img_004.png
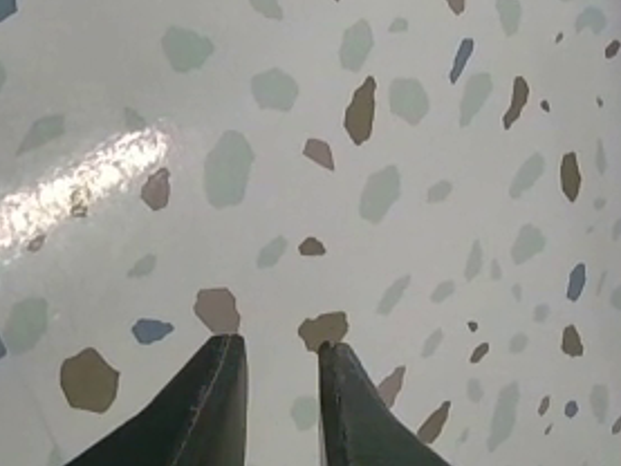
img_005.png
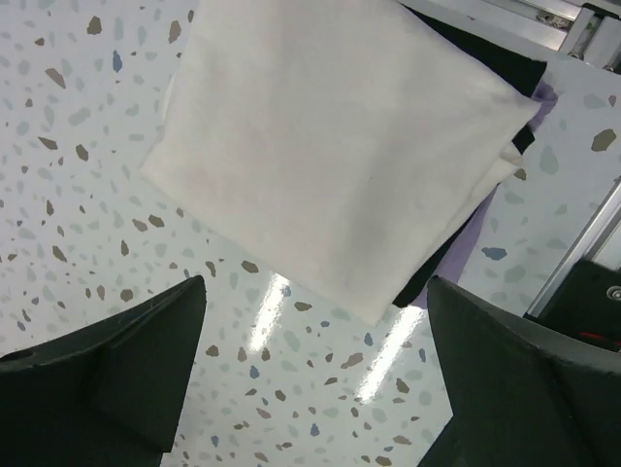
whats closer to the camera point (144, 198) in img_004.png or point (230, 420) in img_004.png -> point (230, 420) in img_004.png
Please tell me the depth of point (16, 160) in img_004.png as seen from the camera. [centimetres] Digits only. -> 20.2
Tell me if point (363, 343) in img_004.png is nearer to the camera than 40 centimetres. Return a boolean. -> true
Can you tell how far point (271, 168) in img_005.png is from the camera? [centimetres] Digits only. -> 31.2
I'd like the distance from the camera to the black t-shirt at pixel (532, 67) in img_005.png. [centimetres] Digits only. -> 26.7
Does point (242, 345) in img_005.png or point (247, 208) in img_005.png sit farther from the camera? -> point (242, 345) in img_005.png
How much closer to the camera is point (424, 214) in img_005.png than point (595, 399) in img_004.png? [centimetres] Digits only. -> 8.1
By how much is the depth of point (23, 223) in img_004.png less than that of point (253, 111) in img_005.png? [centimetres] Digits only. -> 9.7
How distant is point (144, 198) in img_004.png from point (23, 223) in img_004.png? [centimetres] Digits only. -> 3.2
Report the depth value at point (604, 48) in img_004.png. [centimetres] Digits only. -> 33.6
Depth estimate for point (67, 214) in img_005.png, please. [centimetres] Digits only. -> 45.4
